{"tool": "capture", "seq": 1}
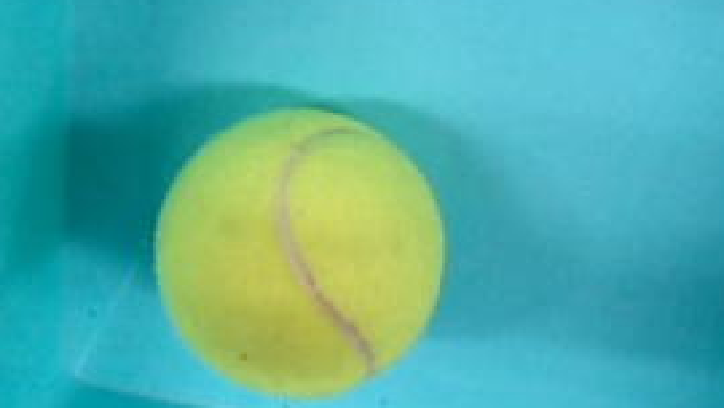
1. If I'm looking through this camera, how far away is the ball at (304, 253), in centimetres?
20.4 cm from the camera.
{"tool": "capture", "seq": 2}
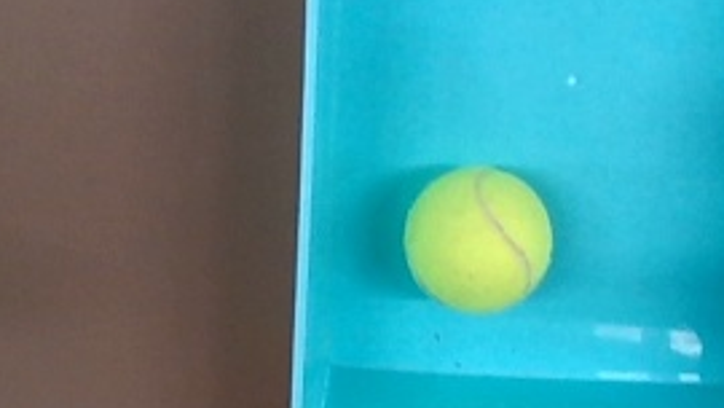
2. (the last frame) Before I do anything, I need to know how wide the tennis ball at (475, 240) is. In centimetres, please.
6.6 cm wide.
